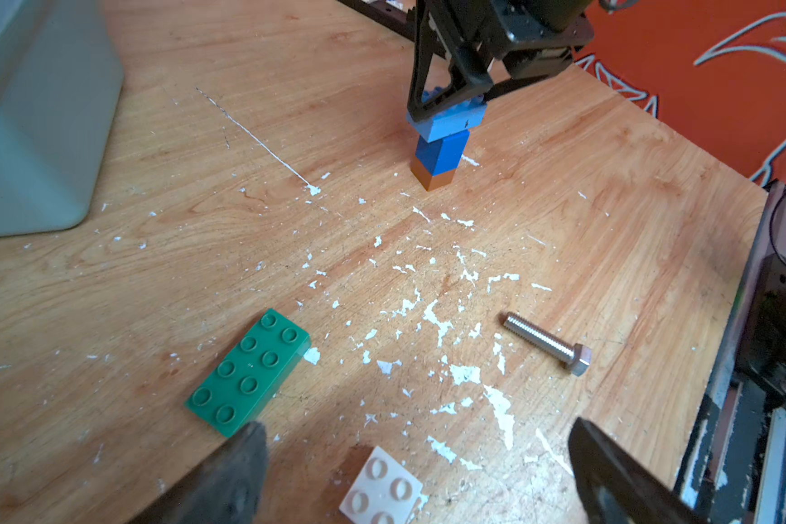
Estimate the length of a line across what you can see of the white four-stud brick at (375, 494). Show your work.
True size ≈ 3.3 cm
Edge pixels: (354, 481), (410, 515)
Size in pixels = √((410 − 354)² + (515 − 481)²) = 66 px
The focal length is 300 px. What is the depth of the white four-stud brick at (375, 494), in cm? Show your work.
Distance from the camera = focal length × true size ÷ size in pixels = 300 × 3.3 ÷ 66 = 15.0 cm
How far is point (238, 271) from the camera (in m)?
0.225
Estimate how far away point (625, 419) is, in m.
0.227
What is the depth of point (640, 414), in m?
0.231
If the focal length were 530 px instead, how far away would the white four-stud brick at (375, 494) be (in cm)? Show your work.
Distance from the camera = focal length × true size ÷ size in pixels = 530 × 3.3 ÷ 66 = 26.5 cm
